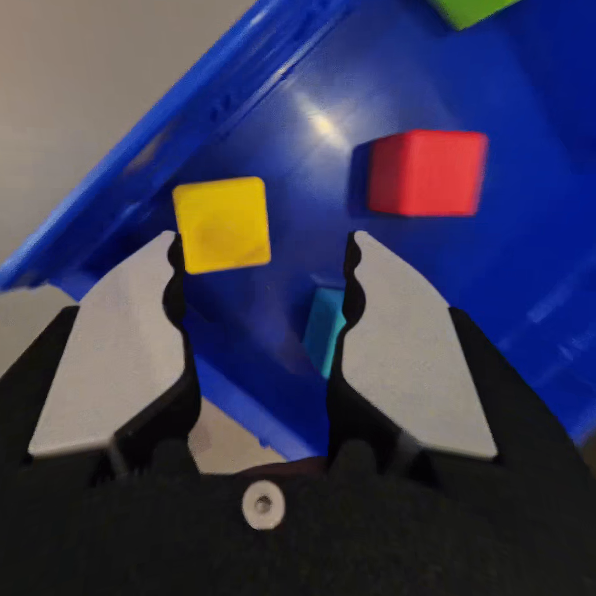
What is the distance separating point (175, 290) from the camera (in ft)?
0.314

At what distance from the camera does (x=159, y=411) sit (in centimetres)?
6.6

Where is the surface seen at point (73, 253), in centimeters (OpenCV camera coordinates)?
(-8.7, -1.8, 12.7)

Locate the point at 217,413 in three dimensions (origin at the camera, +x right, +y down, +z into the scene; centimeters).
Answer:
(-5.7, 7.5, 24.4)

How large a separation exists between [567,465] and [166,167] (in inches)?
5.72

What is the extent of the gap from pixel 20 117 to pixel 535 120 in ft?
0.975

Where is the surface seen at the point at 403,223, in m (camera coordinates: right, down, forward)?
(0.065, -0.050, 0.228)

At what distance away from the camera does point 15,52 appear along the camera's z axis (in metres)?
0.145

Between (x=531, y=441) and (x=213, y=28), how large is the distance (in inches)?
8.13

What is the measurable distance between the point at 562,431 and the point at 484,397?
13 millimetres

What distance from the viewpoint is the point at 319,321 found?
0.215m

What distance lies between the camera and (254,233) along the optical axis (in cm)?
16.4

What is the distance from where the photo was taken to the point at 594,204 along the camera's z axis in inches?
9.14

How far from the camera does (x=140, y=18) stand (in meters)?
0.153

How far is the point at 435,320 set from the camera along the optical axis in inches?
3.57

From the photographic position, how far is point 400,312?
0.092m
